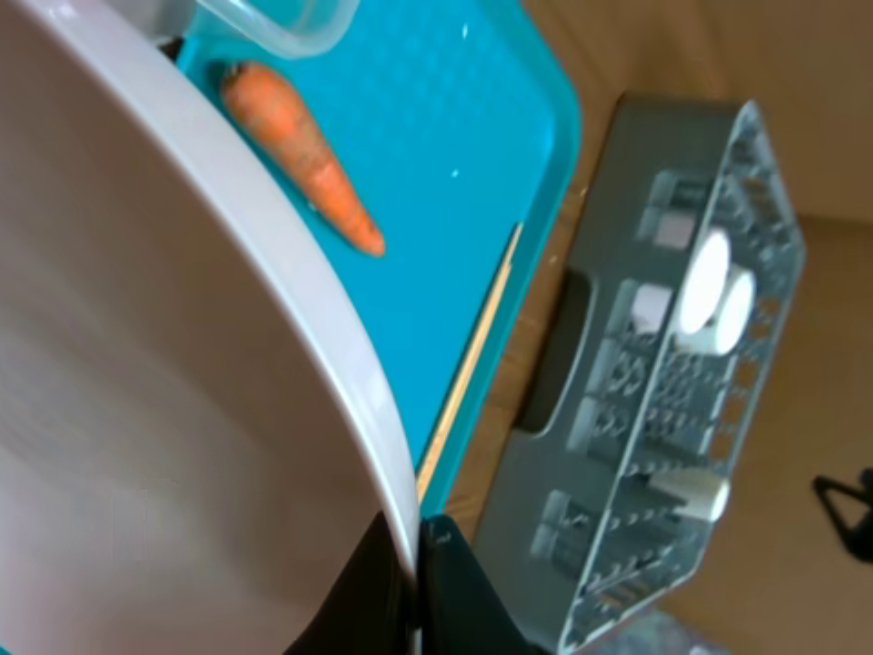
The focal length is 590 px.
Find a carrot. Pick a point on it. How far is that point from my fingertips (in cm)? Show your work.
Where the fingertips would meet: at (409, 538), depth: about 9.5 cm
Carrot: at (260, 99), depth: about 24.0 cm
Ahead = object depth - fingertip depth = 24.0 - 9.5 = 14.5 cm
Right of the fingertips: about -6.2 cm
Down from the fingertips: about -12.7 cm
Total distance = sqrt(ahead^2 + right^2 + down^2) = sqrt(14.5^2 + (-6.2)^2 + (-12.7)^2) = 20.2 cm
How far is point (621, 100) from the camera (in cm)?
52.6
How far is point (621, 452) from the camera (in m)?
0.48
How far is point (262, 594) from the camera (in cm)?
13.6
